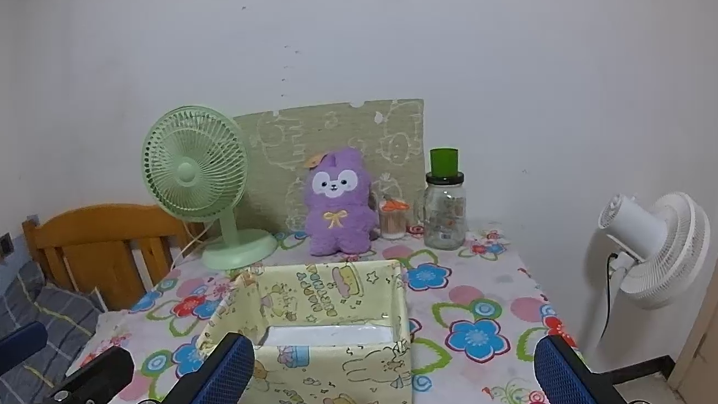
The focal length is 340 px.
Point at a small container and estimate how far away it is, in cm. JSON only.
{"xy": [446, 197], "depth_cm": 60.7}
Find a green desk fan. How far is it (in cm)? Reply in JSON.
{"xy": [195, 159], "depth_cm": 48.7}
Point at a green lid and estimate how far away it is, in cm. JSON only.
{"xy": [443, 159], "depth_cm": 58.6}
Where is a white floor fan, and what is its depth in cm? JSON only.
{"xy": [663, 241], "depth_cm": 56.6}
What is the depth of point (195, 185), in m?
0.503
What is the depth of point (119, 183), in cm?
71.0
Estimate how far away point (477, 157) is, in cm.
71.6
